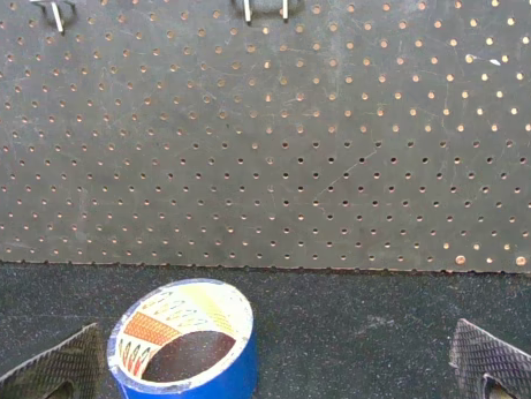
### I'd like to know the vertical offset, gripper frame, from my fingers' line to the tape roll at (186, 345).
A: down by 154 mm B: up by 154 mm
A

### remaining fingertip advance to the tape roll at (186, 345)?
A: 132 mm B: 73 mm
A

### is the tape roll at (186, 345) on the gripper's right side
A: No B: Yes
A

